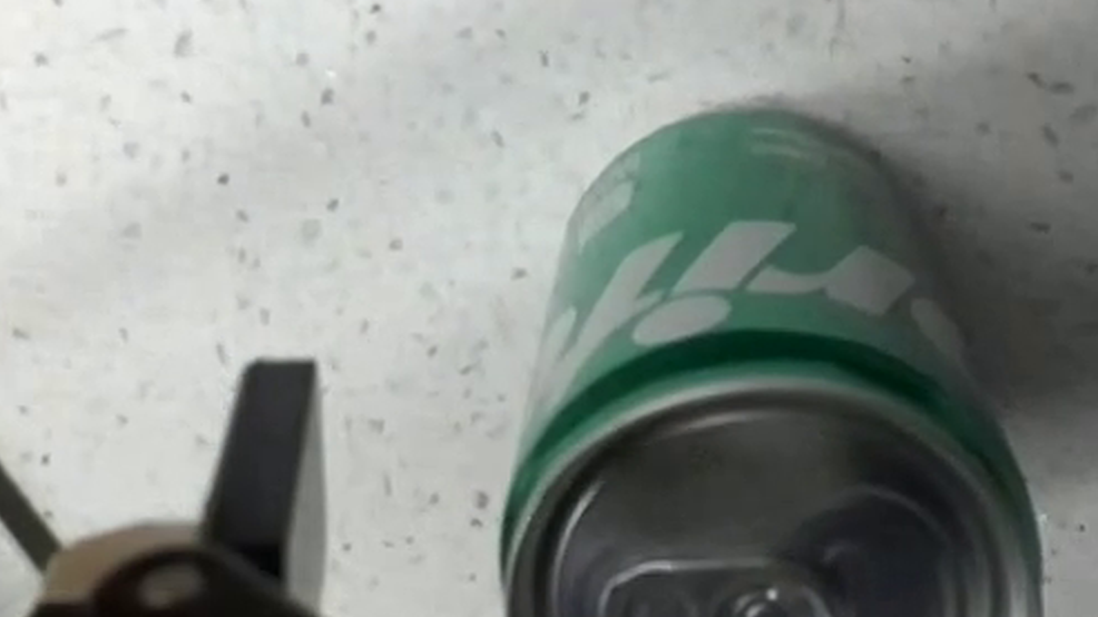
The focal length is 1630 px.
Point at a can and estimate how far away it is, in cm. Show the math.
Location: (769, 542)
Opposite edges: (514, 472), (995, 421)
Size in the image = √((995 - 514)² + (472 - 421)²) = 484 px
Actual size ≈ 5.1 cm
Depth = focal length · actual size / size in the image = 1630 · 5.1 / 484 = 17.2 cm
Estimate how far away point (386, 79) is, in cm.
26.1
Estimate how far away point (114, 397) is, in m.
0.285
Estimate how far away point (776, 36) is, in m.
0.251
